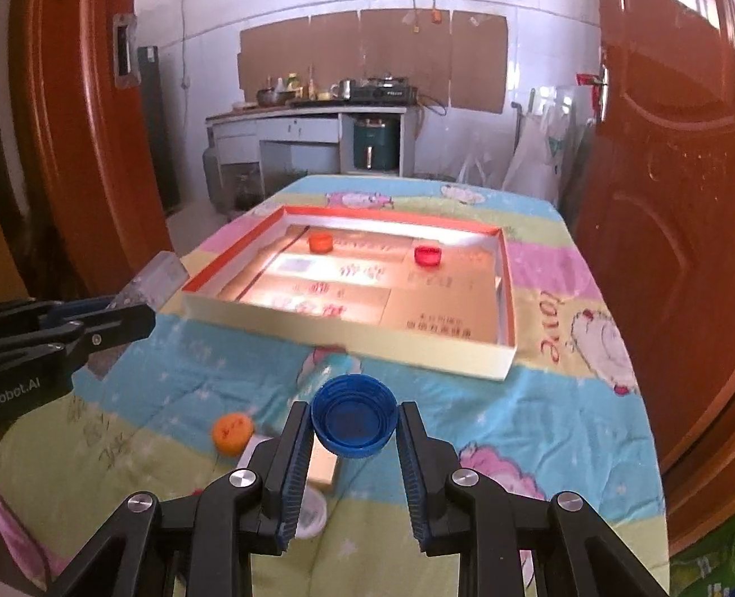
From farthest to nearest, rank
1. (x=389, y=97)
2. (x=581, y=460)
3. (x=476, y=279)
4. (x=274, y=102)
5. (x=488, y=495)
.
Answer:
1. (x=274, y=102)
2. (x=389, y=97)
3. (x=476, y=279)
4. (x=581, y=460)
5. (x=488, y=495)

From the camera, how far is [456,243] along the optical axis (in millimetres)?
427

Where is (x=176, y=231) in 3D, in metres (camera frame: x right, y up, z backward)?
(-1.367, 0.503, -2.202)

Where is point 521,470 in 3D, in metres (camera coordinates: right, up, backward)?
(0.099, -0.107, -0.185)

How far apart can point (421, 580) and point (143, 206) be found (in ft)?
1.491

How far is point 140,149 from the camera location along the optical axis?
1.068 feet

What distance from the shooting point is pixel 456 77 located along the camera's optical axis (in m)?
1.753

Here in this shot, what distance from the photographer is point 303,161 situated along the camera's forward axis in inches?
82.29

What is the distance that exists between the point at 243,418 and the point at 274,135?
1.891 meters

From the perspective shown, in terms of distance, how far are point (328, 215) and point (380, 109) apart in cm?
134.4

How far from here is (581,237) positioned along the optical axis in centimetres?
95.8

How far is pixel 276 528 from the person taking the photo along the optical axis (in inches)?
2.37

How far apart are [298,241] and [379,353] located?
0.234 meters

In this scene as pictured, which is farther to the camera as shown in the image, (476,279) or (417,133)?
(417,133)

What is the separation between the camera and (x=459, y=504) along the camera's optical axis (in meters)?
0.068

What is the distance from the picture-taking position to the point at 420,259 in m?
0.375

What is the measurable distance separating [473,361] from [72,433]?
32.7 centimetres

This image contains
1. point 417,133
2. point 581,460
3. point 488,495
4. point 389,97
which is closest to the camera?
point 488,495

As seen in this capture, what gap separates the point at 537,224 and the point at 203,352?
51.7 centimetres

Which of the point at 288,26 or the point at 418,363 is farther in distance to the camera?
the point at 288,26

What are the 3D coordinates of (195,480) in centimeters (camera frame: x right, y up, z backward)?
(-10.9, -11.4, -17.9)

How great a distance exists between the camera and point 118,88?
261mm
